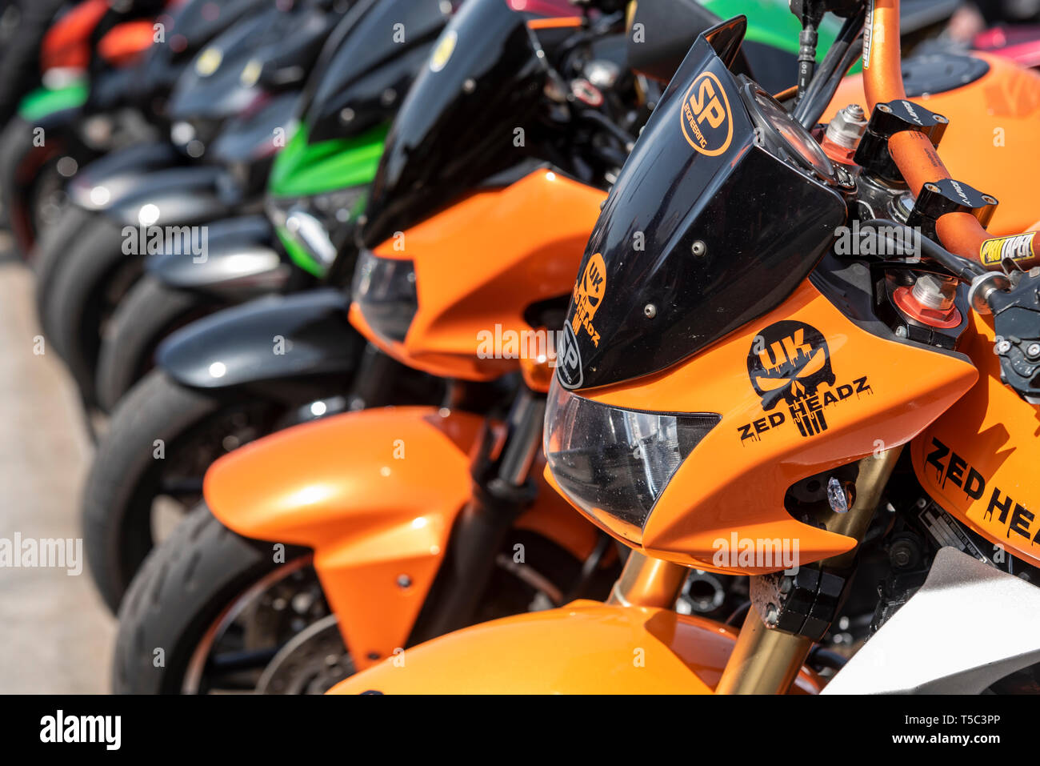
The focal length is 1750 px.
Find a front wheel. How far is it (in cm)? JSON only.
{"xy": [157, 470], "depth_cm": 222.7}
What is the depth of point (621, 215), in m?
1.243
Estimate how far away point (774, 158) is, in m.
1.172
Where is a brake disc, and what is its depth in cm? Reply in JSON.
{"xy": [308, 662], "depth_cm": 186.2}
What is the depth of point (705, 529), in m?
1.221
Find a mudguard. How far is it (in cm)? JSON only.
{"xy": [566, 655], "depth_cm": 134.1}
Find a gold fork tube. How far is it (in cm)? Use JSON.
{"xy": [784, 648], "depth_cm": 130.4}
